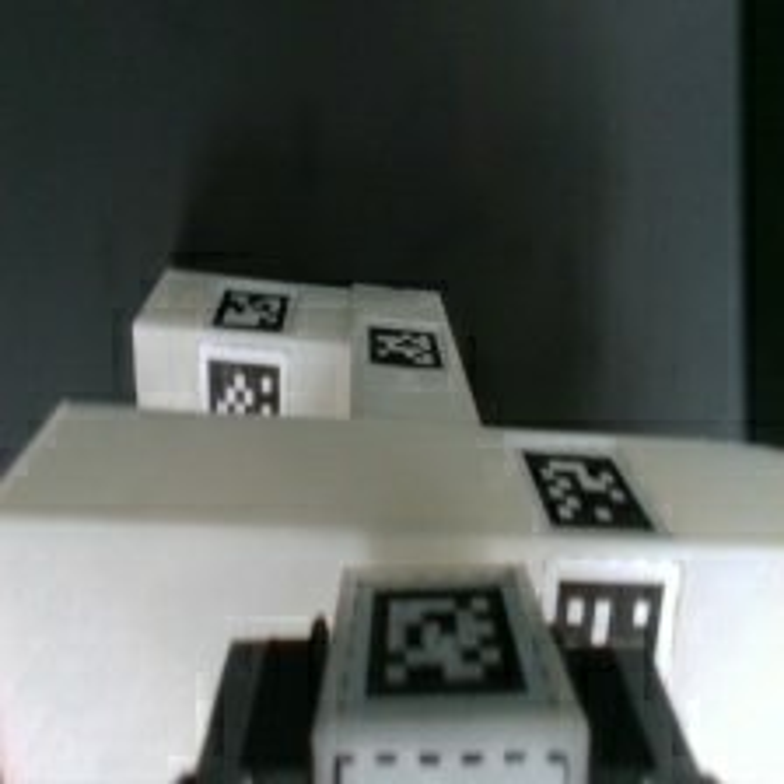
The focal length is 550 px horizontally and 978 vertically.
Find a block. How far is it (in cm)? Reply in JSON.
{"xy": [211, 344], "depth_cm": 15.0}
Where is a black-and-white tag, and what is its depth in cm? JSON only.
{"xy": [575, 491], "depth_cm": 10.7}
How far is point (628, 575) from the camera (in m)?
0.098
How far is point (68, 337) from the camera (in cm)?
17.9
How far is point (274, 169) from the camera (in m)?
0.176
